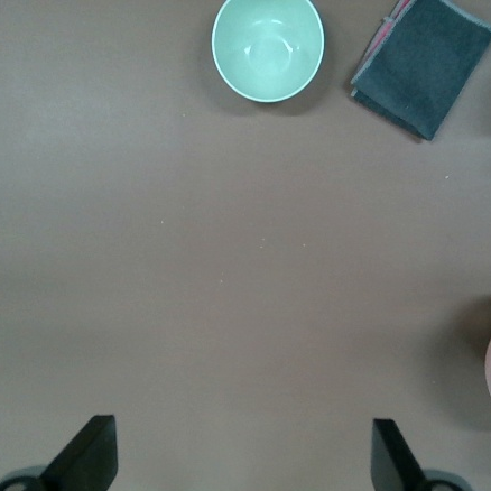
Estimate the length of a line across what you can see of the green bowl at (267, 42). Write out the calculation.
Physical span ≈ 12.0 cm
Edge pixels: (212, 51), (323, 51)
Span in the image = 323 − 212 = 111 px
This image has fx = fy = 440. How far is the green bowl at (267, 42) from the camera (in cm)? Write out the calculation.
Distance = focal length × physical span / span in the image = 440 × 12.0 / 111 = 47.6 cm
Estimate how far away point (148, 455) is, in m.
0.630
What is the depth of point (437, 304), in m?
0.570
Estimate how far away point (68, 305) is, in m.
0.585
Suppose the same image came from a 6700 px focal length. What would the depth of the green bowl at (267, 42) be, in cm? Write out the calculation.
Distance = focal length × physical span / span in the image = 6700 × 12.0 / 111 = 724.3 cm
